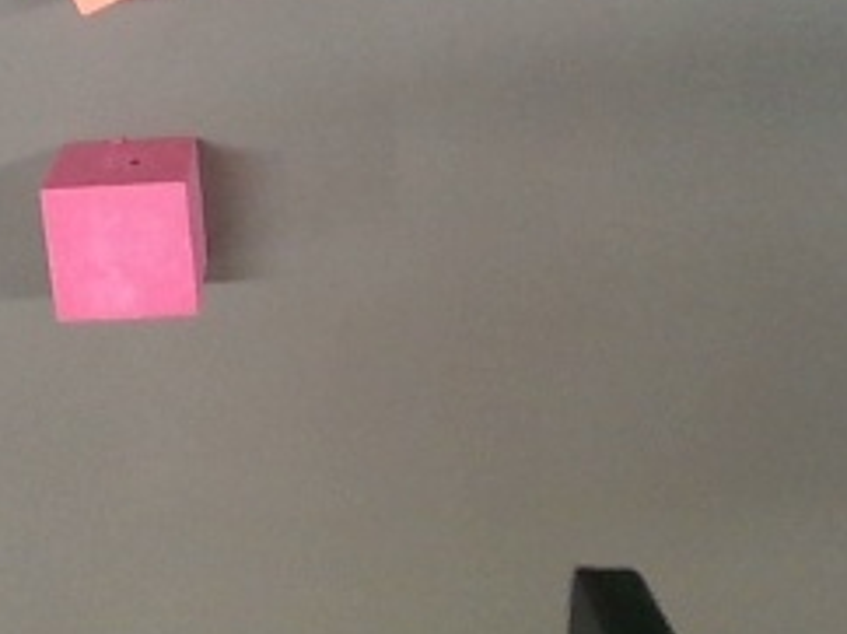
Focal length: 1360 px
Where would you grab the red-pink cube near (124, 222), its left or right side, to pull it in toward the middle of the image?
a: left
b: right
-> b
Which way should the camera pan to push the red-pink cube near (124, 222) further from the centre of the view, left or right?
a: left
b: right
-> b
